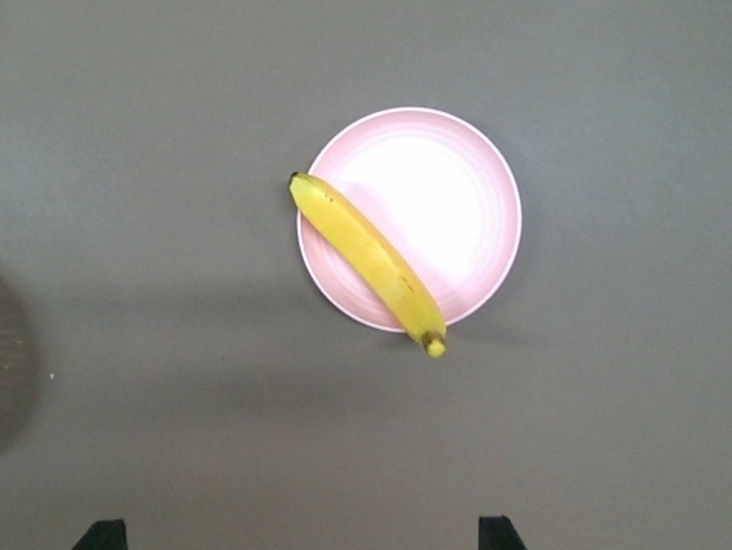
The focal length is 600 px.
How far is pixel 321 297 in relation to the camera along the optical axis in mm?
565

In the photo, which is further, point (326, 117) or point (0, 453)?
point (0, 453)

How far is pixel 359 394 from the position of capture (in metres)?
0.572

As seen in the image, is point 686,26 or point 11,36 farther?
point 11,36

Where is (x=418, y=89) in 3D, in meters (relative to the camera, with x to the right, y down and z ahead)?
(0.046, -0.163, 0.539)

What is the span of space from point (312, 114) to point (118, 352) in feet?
0.986

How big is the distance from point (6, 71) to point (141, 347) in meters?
0.292

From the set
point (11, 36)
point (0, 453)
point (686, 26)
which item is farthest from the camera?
point (0, 453)

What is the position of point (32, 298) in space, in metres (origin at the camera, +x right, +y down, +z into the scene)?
(-0.335, 0.024, 0.580)

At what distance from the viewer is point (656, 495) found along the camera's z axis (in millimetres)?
563

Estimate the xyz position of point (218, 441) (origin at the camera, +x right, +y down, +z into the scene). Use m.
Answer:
(-0.149, 0.168, 0.585)

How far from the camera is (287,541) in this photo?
591 mm

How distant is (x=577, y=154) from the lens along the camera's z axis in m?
0.536

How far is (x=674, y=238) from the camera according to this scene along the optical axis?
53.8 centimetres

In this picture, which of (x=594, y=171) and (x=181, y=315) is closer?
(x=594, y=171)

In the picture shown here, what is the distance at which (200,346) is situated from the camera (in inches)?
22.68

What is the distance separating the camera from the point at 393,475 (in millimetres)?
577

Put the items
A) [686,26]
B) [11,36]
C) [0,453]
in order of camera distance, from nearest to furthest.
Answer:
[686,26], [11,36], [0,453]

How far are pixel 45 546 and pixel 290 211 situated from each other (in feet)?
1.480

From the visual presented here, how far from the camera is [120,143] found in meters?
0.560

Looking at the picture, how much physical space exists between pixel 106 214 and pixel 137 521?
320mm

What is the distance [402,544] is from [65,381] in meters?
0.381

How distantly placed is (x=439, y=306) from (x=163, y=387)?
0.286m
